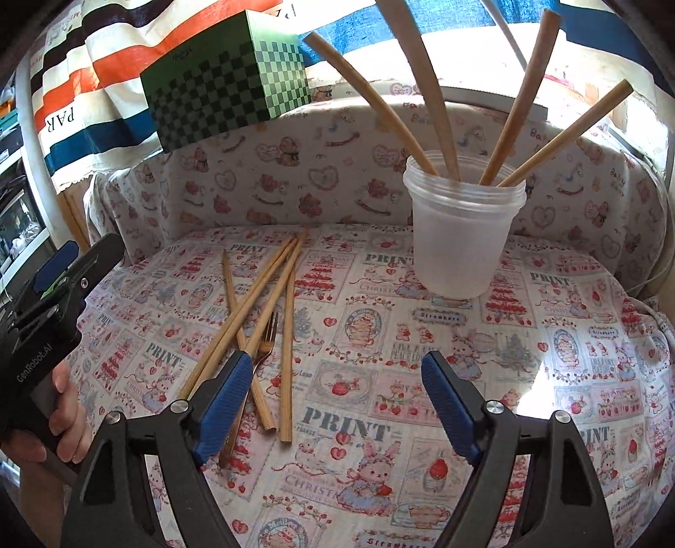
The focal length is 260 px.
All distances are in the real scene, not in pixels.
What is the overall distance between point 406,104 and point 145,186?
0.418 metres

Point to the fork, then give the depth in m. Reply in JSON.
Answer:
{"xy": [265, 341], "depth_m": 0.194}

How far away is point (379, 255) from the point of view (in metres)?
0.264

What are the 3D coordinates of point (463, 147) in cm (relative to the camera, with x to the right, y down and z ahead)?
(12.5, -13.7, 21.0)

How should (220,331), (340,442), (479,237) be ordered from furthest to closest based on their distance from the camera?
1. (220,331)
2. (479,237)
3. (340,442)

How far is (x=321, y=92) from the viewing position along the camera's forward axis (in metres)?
0.289

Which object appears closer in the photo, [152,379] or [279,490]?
[279,490]

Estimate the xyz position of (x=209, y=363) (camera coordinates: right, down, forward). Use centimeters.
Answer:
(-9.7, 6.0, 17.4)

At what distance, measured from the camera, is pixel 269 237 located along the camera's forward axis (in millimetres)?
317

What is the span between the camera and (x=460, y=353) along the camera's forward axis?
166 mm

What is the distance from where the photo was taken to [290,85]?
0.235 meters

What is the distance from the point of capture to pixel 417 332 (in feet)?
0.611

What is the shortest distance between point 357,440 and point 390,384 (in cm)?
4.4

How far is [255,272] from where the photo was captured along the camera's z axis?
0.875 feet

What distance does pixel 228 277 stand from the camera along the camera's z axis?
26.5 cm

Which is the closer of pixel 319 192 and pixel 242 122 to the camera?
pixel 242 122

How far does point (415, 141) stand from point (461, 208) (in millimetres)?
50

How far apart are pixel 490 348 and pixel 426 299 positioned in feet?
0.226
